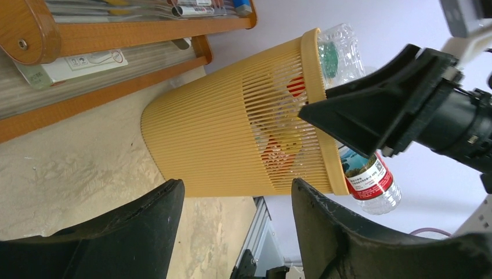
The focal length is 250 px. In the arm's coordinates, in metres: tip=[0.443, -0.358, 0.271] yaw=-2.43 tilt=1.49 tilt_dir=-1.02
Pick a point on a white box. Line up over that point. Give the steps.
White box: pixel (45, 75)
Spot straight below the gripper: (11, 225)
Offset right in the picture ≈ -0.054 m, ignoring height (the point only appears right of the landing spot because of the viewpoint)
Offset up in the picture ≈ 0.129 m
Picture right, in the arm's axes = (cos(yaw), sin(yaw)) = (cos(-2.43), sin(-2.43)) = (-0.757, -0.653)
Picture up, in the arm's axes = (-sin(yaw), cos(yaw)) = (0.653, -0.757)
Move = offset right × picture right + offset up × picture up = -0.054 × (-0.757, -0.653) + 0.129 × (0.653, -0.757) = (0.125, -0.062) m
New position = tip + move = (0.443, -0.358) + (0.125, -0.062) = (0.568, -0.420) m
Length of the move = √(0.125² + (-0.062)²) = 0.140 m
Lined up before the move (within 0.02 m)? 0.140 ≥ 0.02, so no
